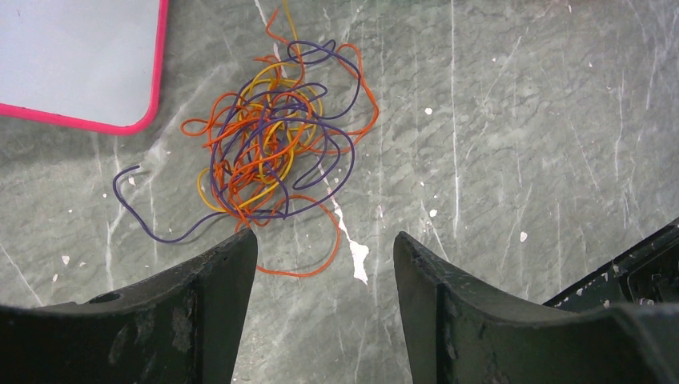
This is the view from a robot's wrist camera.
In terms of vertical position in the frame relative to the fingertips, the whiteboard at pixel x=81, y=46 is further up.
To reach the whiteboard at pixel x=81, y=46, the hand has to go left.
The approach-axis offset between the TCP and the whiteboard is 11.3 centimeters.
